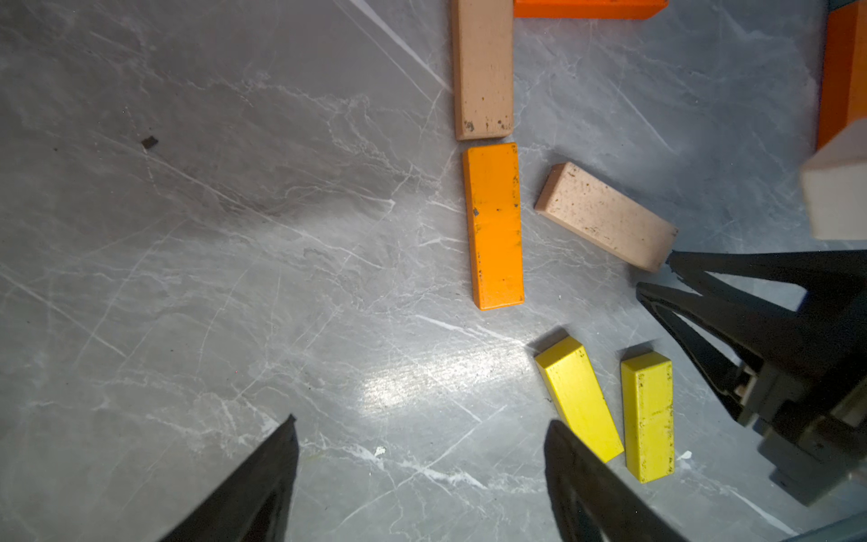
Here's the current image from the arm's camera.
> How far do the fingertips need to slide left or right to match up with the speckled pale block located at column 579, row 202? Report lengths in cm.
right 9.0 centimetres
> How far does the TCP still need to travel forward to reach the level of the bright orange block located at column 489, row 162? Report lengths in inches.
4.3 inches
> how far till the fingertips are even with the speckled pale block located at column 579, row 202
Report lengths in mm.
110 millimetres
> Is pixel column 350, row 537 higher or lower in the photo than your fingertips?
lower
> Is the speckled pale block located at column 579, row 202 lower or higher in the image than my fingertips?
higher
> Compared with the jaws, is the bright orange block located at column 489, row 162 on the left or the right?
right
